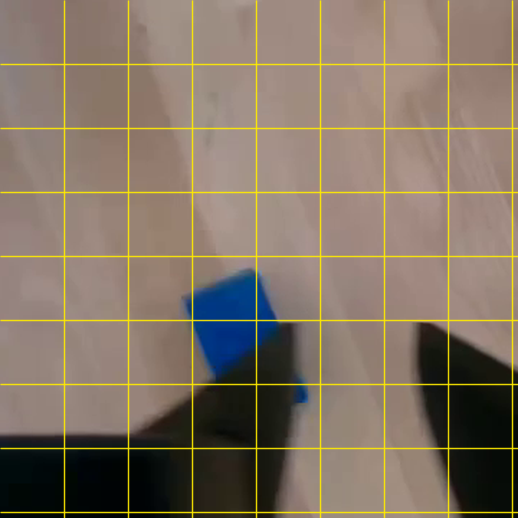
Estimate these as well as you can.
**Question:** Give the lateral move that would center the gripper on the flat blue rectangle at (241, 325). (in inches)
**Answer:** 1.5 inches left

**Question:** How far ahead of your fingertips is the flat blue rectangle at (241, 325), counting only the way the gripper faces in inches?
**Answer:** 2.9 inches

